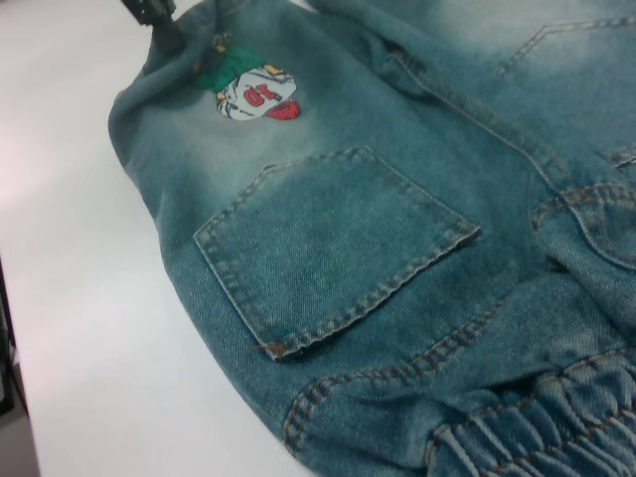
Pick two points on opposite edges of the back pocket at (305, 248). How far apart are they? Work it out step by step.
Actual size ≈ 12.2 cm
Edge pixels: (233, 304), (402, 176)
Size in the image = √((402 - 233)² + (304 - 176)²) = 212 px
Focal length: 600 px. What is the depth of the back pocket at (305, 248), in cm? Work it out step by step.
Depth = focal length · actual size / size in the image = 600 · 12.2 / 212 = 34.5 cm
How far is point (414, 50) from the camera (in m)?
0.42
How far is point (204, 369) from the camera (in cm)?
29.7
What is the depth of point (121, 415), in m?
0.29
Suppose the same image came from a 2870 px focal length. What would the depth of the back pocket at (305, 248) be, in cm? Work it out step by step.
Depth = focal length · actual size / size in the image = 2870 · 12.2 / 212 = 165.2 cm
